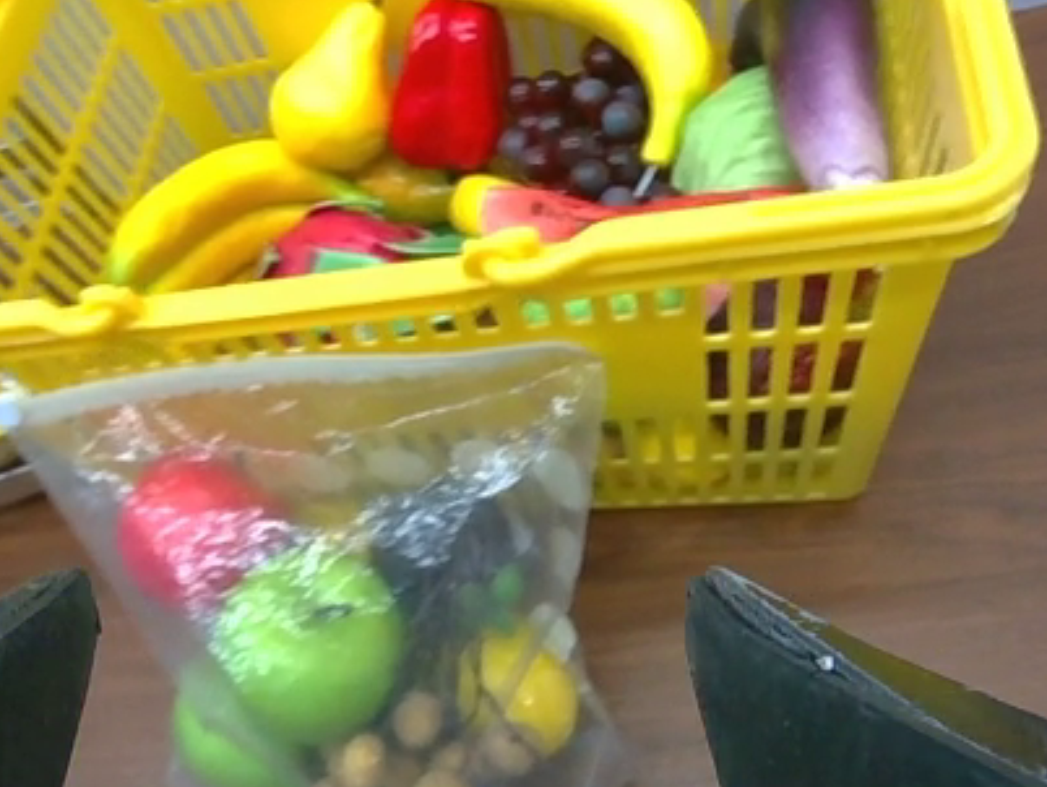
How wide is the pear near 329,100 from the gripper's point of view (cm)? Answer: 6 centimetres.
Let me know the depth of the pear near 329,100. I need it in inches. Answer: 22 inches.
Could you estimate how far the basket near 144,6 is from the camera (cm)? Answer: 60 centimetres.
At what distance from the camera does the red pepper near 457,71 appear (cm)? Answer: 55 centimetres.
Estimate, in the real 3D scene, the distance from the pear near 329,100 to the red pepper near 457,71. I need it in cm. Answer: 7 centimetres.
